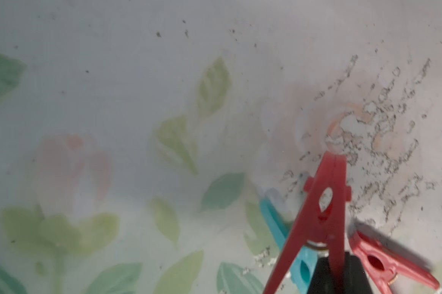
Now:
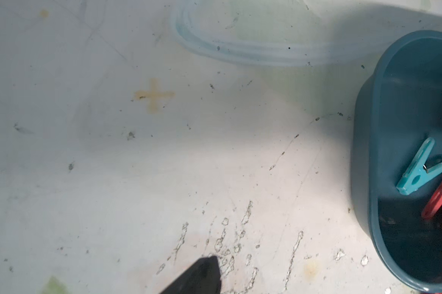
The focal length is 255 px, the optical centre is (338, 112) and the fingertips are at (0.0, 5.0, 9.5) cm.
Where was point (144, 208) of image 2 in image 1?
[317, 21]
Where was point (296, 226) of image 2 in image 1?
out of view
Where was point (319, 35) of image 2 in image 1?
out of view
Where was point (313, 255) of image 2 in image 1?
out of view
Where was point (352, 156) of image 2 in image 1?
out of view
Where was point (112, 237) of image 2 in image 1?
[281, 40]
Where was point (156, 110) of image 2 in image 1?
out of view
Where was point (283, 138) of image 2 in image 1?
out of view
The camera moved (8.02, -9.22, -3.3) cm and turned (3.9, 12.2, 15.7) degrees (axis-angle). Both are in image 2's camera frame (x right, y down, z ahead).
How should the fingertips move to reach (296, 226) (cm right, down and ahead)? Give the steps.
Match in image 1: out of view, so can't triangulate
Estimated depth ≈ 20.4 cm
Right of the camera ≈ -3.4 cm
Down from the camera ≈ 8.6 cm
Offset = (right, down, depth) − fingertips = (-3.4, 8.6, 20.4) − (0.0, 5.0, 9.5) = (-3.4, 3.6, 10.9) cm
Is that point where the fingertips would close? no
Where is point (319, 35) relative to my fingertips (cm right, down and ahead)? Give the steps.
Match in image 1: out of view, so can't triangulate
Estimated depth ≈ 22.8 cm
Right of the camera ≈ -1.7 cm
Down from the camera ≈ -6.4 cm
Offset = (right, down, depth) − fingertips = (-1.7, -6.4, 22.8) − (0.0, 5.0, 9.5) = (-1.7, -11.4, 13.3) cm
Is that point where the fingertips would close? no
